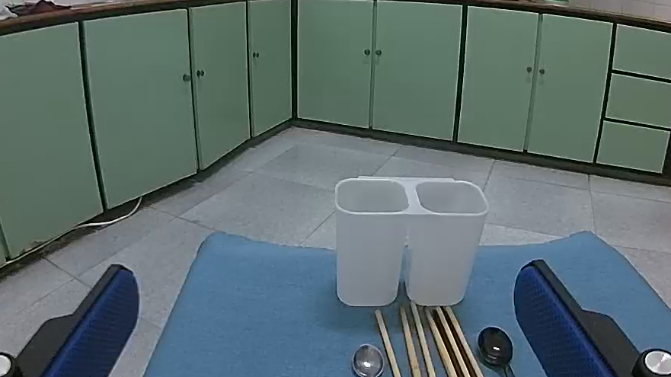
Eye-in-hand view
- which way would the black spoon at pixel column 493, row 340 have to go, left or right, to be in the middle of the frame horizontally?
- Left
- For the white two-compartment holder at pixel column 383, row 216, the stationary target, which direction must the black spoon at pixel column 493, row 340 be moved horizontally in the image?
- Left
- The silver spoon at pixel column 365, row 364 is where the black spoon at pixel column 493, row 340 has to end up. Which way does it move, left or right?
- Left
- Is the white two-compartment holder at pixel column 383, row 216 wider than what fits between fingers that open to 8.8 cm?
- Yes
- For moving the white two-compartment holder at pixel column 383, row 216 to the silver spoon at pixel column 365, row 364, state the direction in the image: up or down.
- Down
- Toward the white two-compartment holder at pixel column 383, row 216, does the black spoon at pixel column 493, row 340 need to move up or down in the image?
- Up
